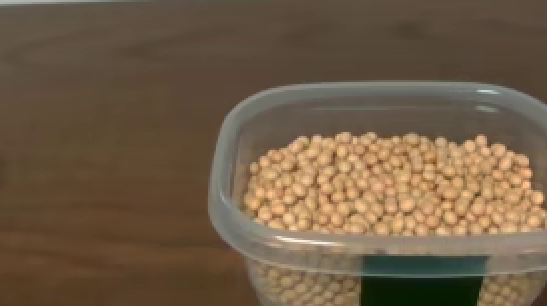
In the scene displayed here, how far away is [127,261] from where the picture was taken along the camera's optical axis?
0.341 meters

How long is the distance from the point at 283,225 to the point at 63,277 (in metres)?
0.129

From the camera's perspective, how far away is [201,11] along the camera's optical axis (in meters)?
0.590

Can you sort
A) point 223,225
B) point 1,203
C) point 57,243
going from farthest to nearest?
point 1,203 → point 57,243 → point 223,225

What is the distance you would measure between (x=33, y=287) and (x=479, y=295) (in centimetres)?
21.3

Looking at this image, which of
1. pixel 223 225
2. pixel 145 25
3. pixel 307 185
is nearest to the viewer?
pixel 223 225

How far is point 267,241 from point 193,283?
9.1 centimetres

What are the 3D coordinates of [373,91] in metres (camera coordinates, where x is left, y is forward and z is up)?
(-0.050, 0.329, 0.032)

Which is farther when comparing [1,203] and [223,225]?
[1,203]

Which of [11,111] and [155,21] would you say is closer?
[11,111]

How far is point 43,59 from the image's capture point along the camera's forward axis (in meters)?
0.527

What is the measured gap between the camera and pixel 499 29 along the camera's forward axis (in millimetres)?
536

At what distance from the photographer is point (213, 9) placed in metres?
0.593

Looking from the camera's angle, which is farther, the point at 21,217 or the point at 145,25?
the point at 145,25

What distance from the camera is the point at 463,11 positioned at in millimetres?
567

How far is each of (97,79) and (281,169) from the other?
241mm

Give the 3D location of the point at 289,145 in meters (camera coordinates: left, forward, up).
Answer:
(-0.008, 0.328, 0.004)

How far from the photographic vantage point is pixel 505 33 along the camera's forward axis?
53.2 centimetres

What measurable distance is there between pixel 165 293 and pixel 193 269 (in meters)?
0.020

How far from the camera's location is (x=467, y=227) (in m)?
0.277

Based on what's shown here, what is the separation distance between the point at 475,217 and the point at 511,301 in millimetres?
36

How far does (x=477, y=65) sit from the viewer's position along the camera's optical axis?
19.33 inches

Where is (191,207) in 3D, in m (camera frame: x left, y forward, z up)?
(0.047, 0.374, -0.030)
